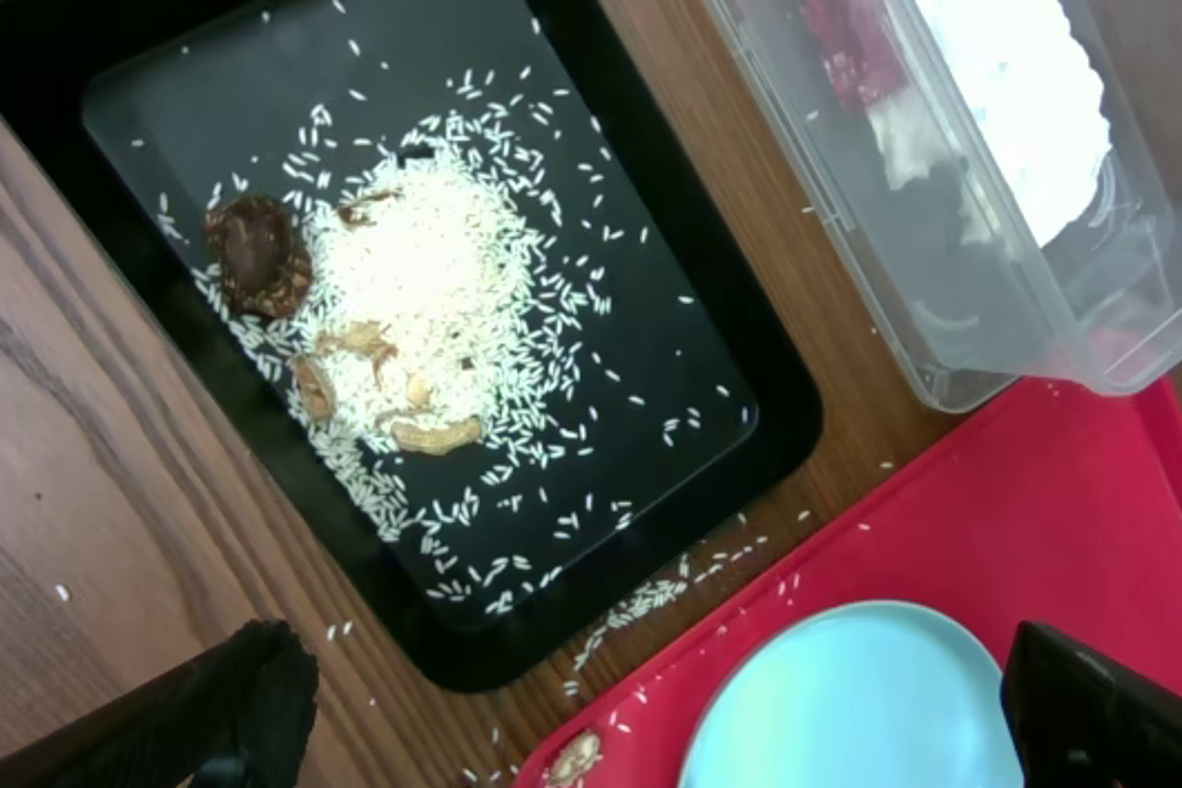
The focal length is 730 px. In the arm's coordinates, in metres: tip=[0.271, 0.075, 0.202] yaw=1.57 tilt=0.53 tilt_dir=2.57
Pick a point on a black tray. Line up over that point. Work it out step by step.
Black tray: pixel (94, 85)
Where the gripper would land: (499, 476)
Gap right in the image ≈ -0.141 m
Gap up in the image ≈ 0.143 m
Image right, in the arm's axes = (cos(yaw), sin(yaw)) = (cos(1.57), sin(1.57)) = (0.001, 1.000)
Image up, in the arm's axes = (-sin(yaw), cos(yaw)) = (-1.000, 0.001)
Move = gap right * image right + gap up * image up = -0.141 * (0.001, 1.000) + 0.143 * (-1.000, 0.001) = (-0.143, -0.141) m
Target = tip + move = (0.271, 0.075) + (-0.143, -0.141) = (0.128, -0.066) m
Distance to move = sqrt((-0.143)^2 + (-0.141)^2) = 0.201 m
Lined up before the move (within 0.02 m)? 0.201 >= 0.02, so no
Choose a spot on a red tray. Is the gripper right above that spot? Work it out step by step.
Red tray: pixel (1051, 523)
Where the gripper would land: (499, 476)
Gap right in the image ≈ 0.291 m
Gap up in the image ≈ -0.034 m
Image right, in the arm's axes = (cos(yaw), sin(yaw)) = (cos(1.57), sin(1.57)) = (0.001, 1.000)
Image up, in the arm's axes = (-sin(yaw), cos(yaw)) = (-1.000, 0.001)
Move = gap right * image right + gap up * image up = 0.291 * (0.001, 1.000) + (-0.034) * (-1.000, 0.001) = (0.034, 0.291) m
Target = tip + move = (0.271, 0.075) + (0.034, 0.291) = (0.305, 0.366) m
Distance to move = sqrt(0.034^2 + 0.291^2) = 0.293 m
Lined up (within 0.02 m)? 0.293 >= 0.02, so no
